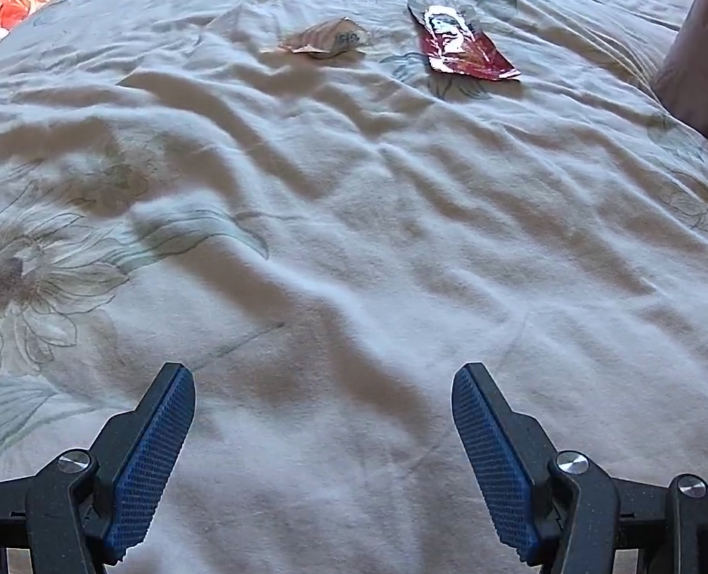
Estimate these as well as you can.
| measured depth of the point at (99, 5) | 37.0 centimeters |
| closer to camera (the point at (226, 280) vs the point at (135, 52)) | the point at (226, 280) |
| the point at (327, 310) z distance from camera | 17.0 centimeters |
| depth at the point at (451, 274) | 18.6 centimeters |
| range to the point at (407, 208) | 20.7 centimeters |
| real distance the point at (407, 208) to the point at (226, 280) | 8.8 centimeters |
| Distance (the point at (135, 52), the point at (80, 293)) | 22.6 centimeters |
